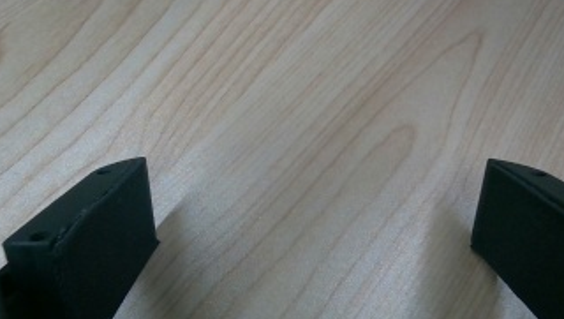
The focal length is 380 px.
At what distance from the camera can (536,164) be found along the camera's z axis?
0.109 meters

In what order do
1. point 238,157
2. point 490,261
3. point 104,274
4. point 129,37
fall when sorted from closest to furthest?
point 104,274 < point 490,261 < point 238,157 < point 129,37

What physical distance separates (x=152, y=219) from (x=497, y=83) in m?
0.112

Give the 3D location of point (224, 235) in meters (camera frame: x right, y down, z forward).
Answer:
(-0.015, 0.020, 0.100)

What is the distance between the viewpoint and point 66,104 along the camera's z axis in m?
0.119

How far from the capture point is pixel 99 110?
118 millimetres

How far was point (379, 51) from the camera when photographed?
0.129 metres

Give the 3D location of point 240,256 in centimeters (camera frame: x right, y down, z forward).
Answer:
(-1.1, 2.5, 9.7)

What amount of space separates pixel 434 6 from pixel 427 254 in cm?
9.2

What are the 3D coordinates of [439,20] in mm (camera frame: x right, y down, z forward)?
(55, -49, 136)

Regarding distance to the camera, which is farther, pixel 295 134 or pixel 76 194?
pixel 295 134

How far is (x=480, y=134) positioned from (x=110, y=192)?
0.101 metres

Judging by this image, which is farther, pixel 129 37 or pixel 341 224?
pixel 129 37

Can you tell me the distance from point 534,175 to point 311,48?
0.259 ft

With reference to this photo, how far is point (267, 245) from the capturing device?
3.87 inches

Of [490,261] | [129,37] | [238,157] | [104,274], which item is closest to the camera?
[104,274]

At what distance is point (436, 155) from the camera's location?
11.0 cm

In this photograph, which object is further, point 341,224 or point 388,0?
point 388,0

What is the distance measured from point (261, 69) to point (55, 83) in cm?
6.6

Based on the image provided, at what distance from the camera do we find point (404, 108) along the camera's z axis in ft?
0.388

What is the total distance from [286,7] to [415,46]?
1.84 inches

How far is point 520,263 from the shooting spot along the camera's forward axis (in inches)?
2.88

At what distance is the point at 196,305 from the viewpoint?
3.60 inches
